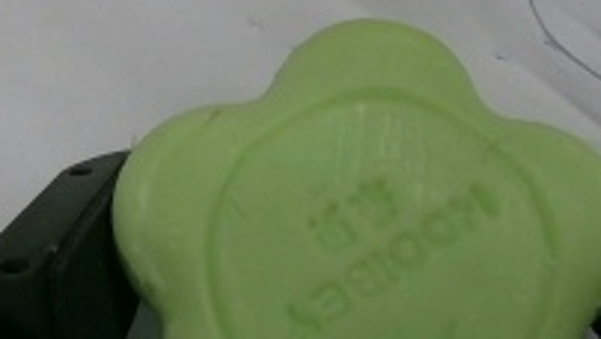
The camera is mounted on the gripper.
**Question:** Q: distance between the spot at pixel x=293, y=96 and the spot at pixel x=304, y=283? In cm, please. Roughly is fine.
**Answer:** 2

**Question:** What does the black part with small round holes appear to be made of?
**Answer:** It appears to be made of hard plastic.

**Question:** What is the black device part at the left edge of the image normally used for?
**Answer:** Gripping and holding objects

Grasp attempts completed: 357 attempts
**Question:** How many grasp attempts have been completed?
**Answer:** A total of 357 grasp attempts have been completed.

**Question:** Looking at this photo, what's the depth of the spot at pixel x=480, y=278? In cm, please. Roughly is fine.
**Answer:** 6

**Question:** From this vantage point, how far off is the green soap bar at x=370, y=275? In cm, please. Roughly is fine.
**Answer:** 6

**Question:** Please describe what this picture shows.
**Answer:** The picture shows a close view of a light green, flower-shaped object with raised lettering, beside a black gripper part and in front of a whitish surface.

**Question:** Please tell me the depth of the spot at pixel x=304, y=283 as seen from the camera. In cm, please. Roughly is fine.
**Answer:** 6

